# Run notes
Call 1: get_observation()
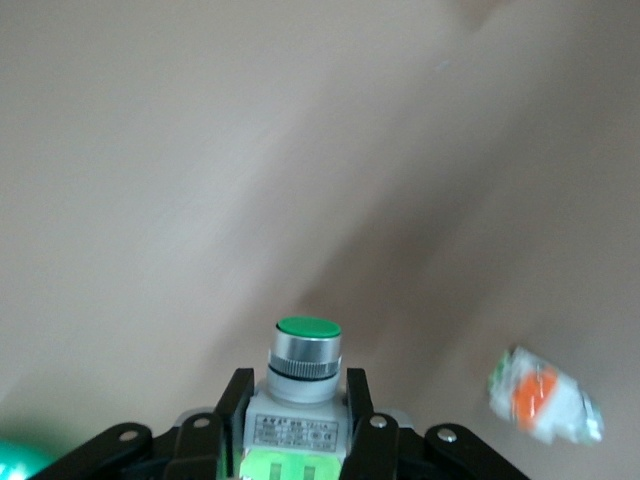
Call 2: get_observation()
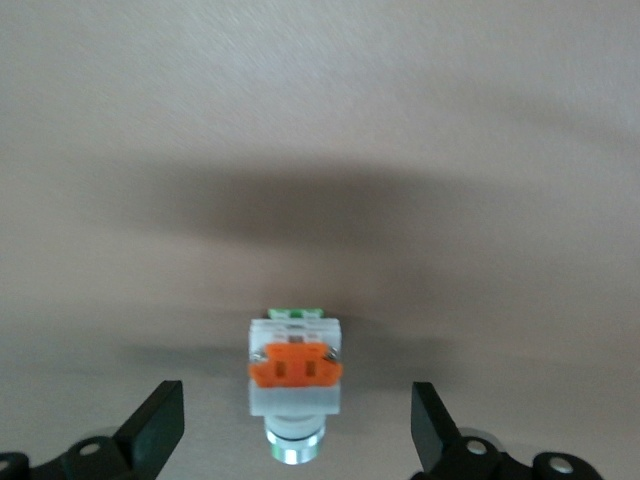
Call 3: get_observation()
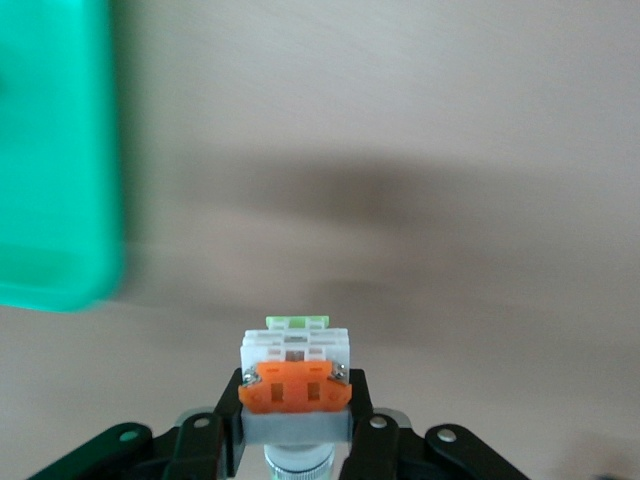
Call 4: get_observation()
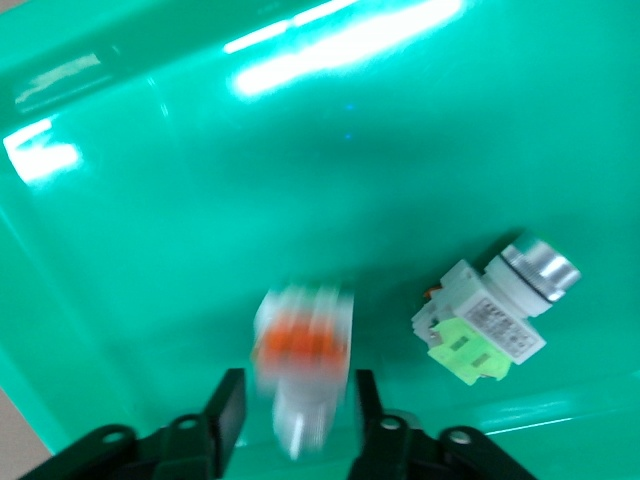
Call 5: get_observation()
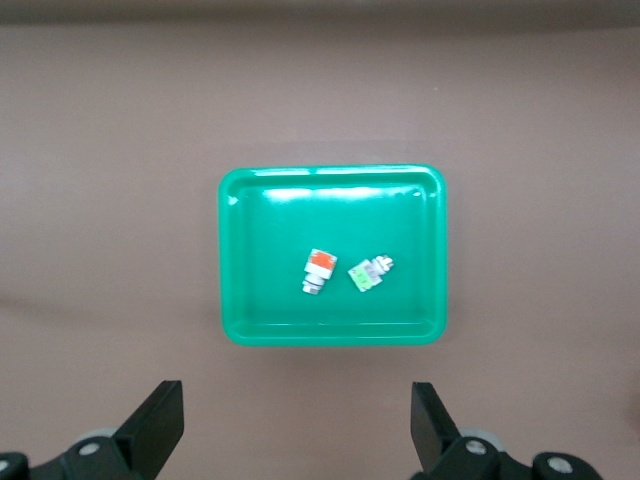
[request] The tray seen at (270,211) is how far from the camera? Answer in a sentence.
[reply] The z-distance from the camera to the tray seen at (270,211) is 59.5 centimeters.
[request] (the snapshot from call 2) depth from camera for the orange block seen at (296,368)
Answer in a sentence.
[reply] The camera is separated from the orange block seen at (296,368) by 13.9 centimeters.
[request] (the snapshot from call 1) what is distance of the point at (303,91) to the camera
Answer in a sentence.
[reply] Relative to the camera, the point at (303,91) sits at a depth of 21.9 centimeters.
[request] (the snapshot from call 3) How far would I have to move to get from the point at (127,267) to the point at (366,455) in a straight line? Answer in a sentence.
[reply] A straight line from the point at (127,267) to the point at (366,455) would be 19.2 centimeters long.
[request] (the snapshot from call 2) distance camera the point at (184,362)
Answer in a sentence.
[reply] Relative to the camera, the point at (184,362) sits at a depth of 17.6 centimeters.
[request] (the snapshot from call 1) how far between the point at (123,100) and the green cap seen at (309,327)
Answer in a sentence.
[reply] The direct distance between the point at (123,100) and the green cap seen at (309,327) works out to 16.6 centimeters.
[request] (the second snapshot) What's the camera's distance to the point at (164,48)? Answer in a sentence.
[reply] The point at (164,48) appears at a camera distance of 13.1 centimeters.
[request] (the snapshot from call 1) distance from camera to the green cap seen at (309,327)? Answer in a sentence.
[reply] The image puts the green cap seen at (309,327) at a depth of 15.4 centimeters.
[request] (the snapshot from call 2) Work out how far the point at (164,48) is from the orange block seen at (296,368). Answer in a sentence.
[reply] The distance separating the point at (164,48) and the orange block seen at (296,368) is roughly 12.0 centimeters.
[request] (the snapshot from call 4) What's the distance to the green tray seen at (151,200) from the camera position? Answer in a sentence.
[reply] The scene depth at the green tray seen at (151,200) is 17.2 centimeters.
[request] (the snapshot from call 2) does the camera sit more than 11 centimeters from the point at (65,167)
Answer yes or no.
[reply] yes
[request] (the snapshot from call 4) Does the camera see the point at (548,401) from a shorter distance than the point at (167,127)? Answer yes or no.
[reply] no
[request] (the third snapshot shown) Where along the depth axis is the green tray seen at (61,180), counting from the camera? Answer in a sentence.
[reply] The estimated depth of the green tray seen at (61,180) from the camera is 21.2 centimeters.
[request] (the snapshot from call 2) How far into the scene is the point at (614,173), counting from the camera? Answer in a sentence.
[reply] From the look of it, the point at (614,173) is 15.8 centimeters from the camera.
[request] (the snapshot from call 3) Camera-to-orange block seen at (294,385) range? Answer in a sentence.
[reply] From the lens, the orange block seen at (294,385) is about 12.4 centimeters away.
